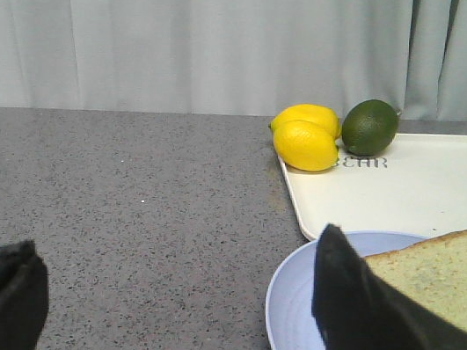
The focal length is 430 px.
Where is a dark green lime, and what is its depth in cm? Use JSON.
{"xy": [370, 127], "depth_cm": 55.2}
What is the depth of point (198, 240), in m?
0.422
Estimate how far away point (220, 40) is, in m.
0.660
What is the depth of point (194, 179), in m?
0.526
